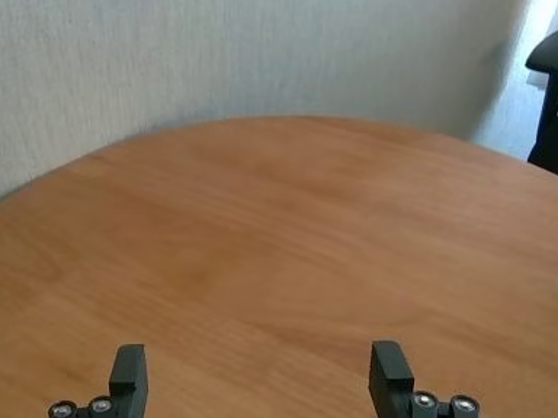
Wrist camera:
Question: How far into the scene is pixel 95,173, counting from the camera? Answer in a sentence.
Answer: The z-distance from the camera to pixel 95,173 is 51.2 centimetres.

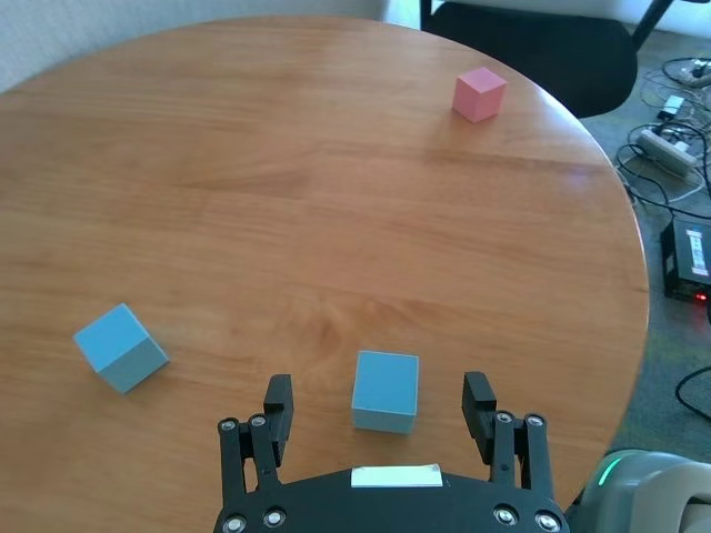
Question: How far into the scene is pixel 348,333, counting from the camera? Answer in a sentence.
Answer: The z-distance from the camera to pixel 348,333 is 26.2 centimetres.

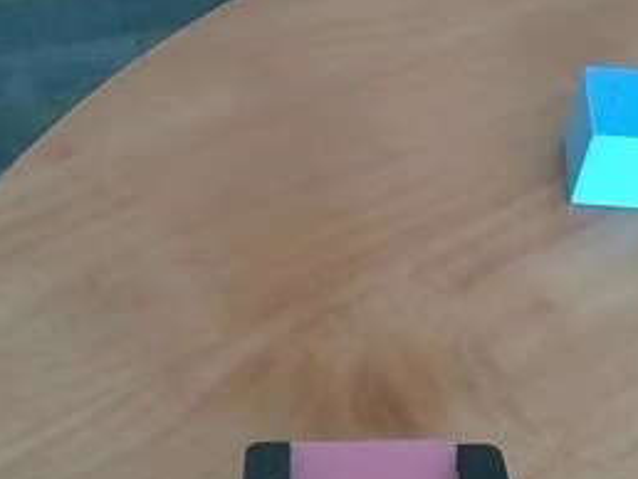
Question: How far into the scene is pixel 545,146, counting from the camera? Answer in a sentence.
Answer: The z-distance from the camera to pixel 545,146 is 31.9 centimetres.

